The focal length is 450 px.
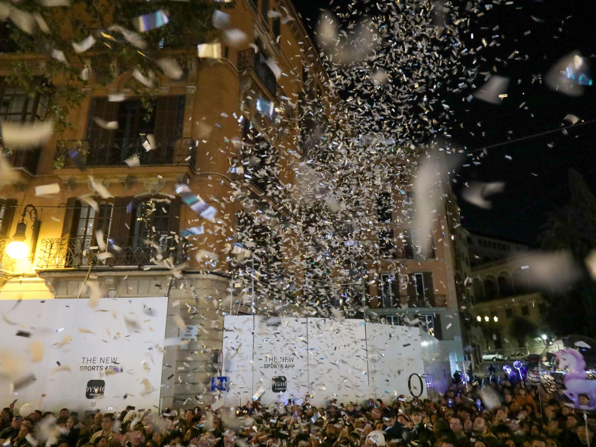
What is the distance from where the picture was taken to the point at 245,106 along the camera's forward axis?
48.3ft

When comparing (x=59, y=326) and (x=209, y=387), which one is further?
(x=209, y=387)

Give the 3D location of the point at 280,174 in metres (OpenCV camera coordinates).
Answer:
(-0.66, -1.87, 17.14)

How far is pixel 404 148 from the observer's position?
50.4 feet

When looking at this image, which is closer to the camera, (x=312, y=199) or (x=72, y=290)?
(x=72, y=290)

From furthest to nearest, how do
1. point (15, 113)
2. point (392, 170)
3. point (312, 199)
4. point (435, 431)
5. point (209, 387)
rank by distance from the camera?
point (392, 170), point (312, 199), point (15, 113), point (209, 387), point (435, 431)

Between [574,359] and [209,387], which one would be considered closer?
[574,359]

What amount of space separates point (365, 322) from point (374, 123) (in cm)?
438

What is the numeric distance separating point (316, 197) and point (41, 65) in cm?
1005

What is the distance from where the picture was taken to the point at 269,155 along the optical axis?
51.2 feet

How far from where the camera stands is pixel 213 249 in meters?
12.6

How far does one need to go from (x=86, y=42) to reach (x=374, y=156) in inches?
348

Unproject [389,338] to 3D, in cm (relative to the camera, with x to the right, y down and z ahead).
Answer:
(217, 271, 1057)

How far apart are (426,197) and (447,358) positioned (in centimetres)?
911

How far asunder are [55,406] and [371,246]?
17.2 meters

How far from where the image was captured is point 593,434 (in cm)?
640

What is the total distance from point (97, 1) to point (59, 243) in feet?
21.9

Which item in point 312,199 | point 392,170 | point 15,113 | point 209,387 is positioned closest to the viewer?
point 209,387

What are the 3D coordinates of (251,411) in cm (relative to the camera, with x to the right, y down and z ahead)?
(-84, 339, 809)

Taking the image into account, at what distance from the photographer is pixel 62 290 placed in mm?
12152

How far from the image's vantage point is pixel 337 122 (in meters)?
16.9

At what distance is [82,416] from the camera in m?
6.90

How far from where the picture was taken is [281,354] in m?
8.92
